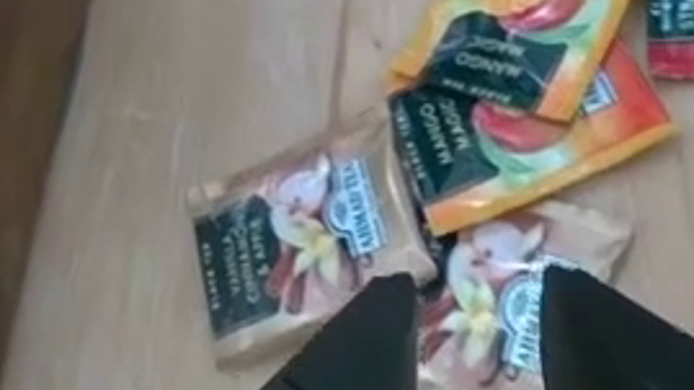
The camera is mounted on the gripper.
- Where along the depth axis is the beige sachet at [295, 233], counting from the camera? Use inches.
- Looks like 10.5 inches.
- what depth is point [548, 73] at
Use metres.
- 0.247 metres, roughly.
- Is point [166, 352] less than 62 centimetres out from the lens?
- yes
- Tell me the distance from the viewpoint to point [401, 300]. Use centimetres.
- Depth: 9.6 centimetres.
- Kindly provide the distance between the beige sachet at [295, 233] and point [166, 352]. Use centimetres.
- Best guess: 5.8 centimetres.
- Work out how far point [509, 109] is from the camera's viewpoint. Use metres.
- Approximately 0.249 metres.
